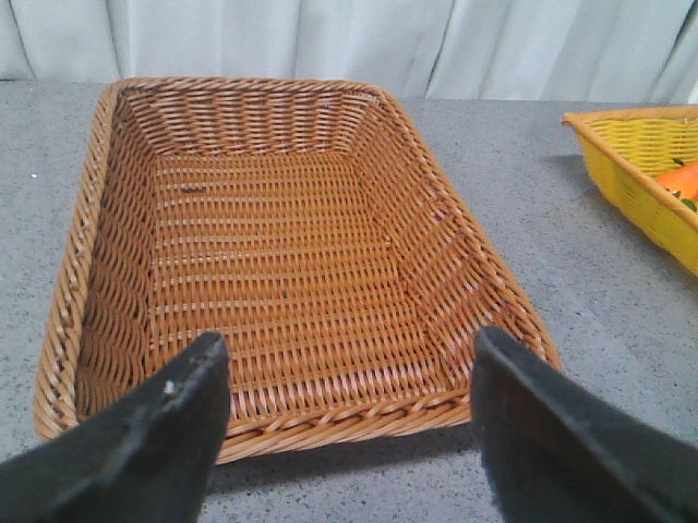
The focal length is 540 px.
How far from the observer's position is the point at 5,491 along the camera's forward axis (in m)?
0.054

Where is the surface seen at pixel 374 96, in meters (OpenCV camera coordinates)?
(0.022, -0.128, 0.480)

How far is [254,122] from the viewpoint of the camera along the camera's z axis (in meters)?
0.470

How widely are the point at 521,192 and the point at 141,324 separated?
371mm

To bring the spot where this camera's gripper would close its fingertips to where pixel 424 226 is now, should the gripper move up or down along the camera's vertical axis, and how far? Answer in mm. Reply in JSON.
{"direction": "up", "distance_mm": 43}

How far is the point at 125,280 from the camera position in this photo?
314 millimetres

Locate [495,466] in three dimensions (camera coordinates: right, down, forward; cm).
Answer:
(2.7, 4.2, 10.1)

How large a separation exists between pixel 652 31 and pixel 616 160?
0.340 metres

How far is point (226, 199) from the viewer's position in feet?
1.372

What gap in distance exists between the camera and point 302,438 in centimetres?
22.2

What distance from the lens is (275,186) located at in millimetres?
440

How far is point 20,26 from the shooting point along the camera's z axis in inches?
19.73

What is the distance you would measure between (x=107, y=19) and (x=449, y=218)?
0.389 metres

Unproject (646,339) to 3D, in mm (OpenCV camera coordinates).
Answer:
(215, 72, 394)

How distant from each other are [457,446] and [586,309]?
0.171 meters

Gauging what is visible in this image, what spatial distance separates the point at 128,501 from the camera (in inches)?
2.50

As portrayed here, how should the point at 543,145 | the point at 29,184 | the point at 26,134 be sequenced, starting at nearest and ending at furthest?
the point at 29,184, the point at 26,134, the point at 543,145

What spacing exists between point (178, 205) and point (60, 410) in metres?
0.213

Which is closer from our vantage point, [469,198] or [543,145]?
[469,198]

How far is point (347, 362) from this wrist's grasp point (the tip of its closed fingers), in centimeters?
20.3

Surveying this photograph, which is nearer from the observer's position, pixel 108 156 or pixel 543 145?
pixel 108 156

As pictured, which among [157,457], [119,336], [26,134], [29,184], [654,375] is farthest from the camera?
[26,134]

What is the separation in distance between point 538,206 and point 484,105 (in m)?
0.213

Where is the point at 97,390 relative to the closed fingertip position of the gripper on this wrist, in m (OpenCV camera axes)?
(-0.113, 0.035, 0.127)

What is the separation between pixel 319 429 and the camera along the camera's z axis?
0.740ft

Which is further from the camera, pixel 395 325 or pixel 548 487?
pixel 395 325

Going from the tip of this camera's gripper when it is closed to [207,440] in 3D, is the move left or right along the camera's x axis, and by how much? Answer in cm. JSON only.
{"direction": "left", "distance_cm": 2.5}
